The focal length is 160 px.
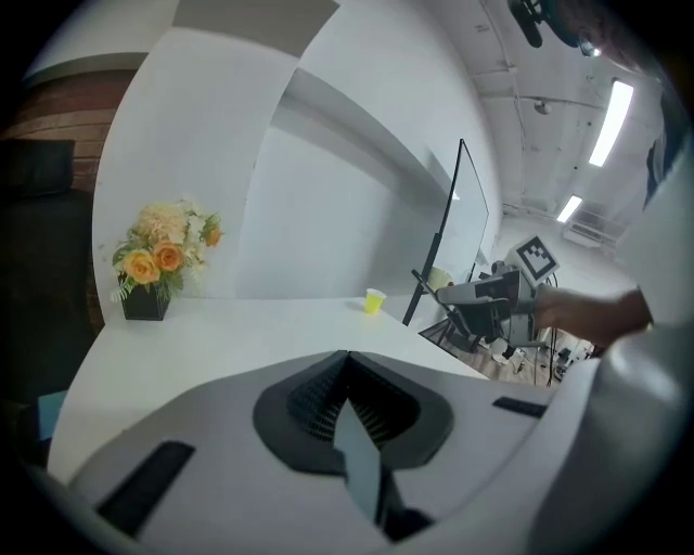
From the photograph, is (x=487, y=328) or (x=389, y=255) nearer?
(x=487, y=328)

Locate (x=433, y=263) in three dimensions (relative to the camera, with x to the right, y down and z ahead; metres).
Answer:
(0.451, -0.055, 0.781)

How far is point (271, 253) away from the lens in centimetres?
61.0

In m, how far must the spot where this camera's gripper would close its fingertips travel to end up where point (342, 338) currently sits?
0.307

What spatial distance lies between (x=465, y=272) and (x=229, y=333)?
1776mm

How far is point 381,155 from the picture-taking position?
28.92 inches

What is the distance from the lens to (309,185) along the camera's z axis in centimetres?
59.8

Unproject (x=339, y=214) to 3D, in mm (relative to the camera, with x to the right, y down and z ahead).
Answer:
(-28, -283, 731)

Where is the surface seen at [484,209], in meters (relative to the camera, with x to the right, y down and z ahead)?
(1.335, -0.628, 1.233)

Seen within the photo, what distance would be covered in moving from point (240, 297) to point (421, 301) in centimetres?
165.2

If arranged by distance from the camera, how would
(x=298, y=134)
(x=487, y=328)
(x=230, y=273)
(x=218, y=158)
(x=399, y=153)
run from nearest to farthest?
(x=487, y=328), (x=218, y=158), (x=230, y=273), (x=298, y=134), (x=399, y=153)

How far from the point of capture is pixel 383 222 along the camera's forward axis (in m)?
0.916

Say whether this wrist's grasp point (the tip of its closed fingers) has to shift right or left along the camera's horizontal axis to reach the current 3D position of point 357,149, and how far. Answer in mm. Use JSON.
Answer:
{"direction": "right", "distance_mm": 45}

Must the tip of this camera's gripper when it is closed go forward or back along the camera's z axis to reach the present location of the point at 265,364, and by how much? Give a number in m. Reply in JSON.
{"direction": "forward", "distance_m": 0.139}

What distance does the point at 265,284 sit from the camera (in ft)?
2.095

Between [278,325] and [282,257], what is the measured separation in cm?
35.2

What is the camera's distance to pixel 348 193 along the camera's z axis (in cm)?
71.6

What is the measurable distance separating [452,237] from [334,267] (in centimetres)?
72.8

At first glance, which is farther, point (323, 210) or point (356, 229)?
point (356, 229)

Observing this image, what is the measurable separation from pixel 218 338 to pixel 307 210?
0.548 meters

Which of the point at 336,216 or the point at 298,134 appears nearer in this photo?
the point at 298,134

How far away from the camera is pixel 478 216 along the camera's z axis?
114.8 centimetres

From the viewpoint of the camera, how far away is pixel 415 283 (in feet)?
4.705

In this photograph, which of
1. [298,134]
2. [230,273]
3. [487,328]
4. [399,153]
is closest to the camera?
[487,328]

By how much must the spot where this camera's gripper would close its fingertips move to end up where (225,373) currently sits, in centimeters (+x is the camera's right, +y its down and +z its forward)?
(-20.0, 10.4, 9.0)

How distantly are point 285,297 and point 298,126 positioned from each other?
0.716 metres

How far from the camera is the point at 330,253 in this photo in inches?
30.61
